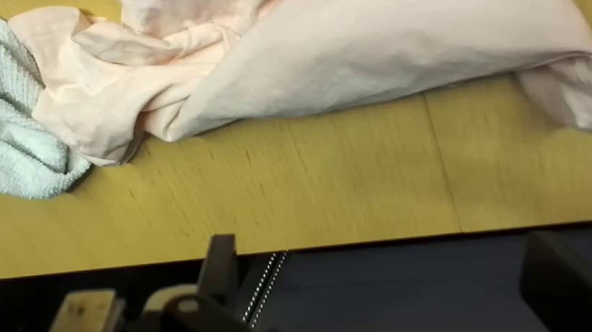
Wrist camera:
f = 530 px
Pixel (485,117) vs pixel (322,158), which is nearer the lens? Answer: pixel (485,117)
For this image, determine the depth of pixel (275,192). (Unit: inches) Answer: 18.6 inches
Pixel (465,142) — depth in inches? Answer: 15.4 inches
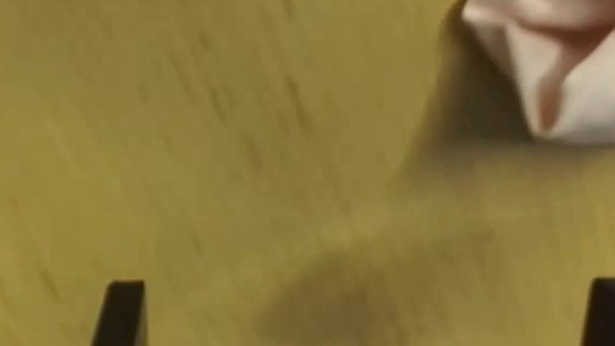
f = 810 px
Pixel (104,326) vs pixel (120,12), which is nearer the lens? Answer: pixel (104,326)
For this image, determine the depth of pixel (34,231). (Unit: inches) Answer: 10.1 inches
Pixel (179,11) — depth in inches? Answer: 9.2 inches
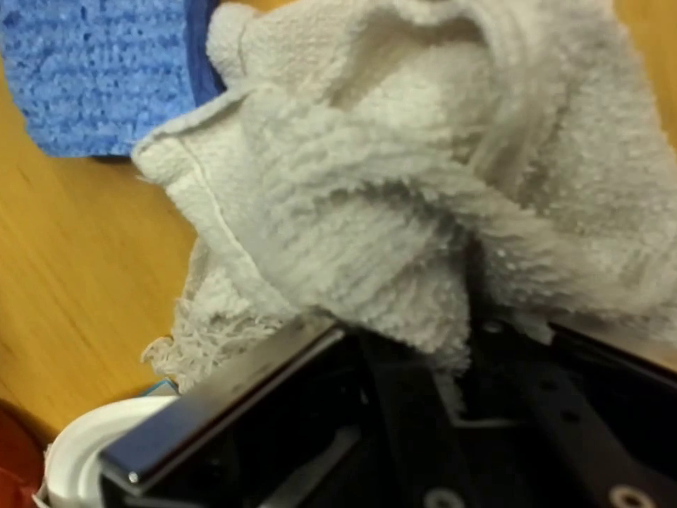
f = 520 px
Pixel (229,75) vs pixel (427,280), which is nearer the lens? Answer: pixel (427,280)
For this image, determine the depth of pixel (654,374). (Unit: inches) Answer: 4.2 inches
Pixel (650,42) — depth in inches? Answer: 5.3 inches
